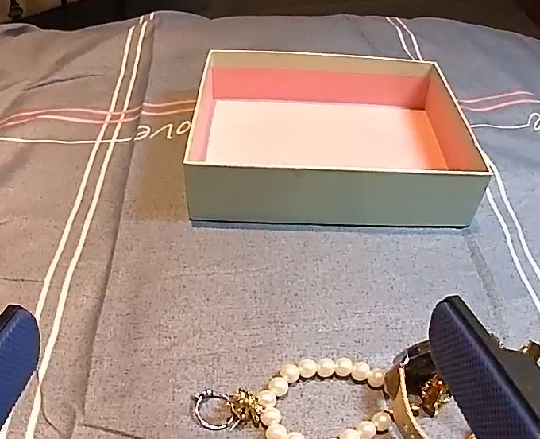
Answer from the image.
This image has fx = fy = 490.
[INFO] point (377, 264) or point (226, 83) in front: point (377, 264)
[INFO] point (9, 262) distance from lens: 29 cm
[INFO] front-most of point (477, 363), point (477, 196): point (477, 363)
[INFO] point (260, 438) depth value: 22 cm
